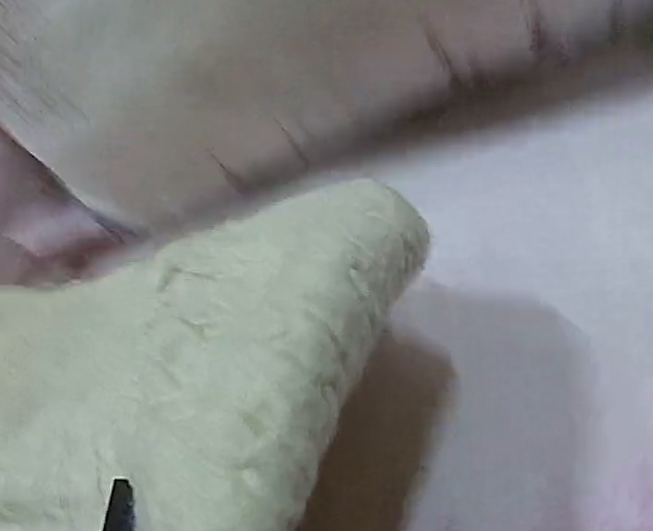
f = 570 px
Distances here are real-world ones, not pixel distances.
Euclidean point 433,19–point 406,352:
124 mm
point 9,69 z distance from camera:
244 mm
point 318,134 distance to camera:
251 mm
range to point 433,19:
203 mm
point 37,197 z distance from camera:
345 mm
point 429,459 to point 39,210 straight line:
301 mm
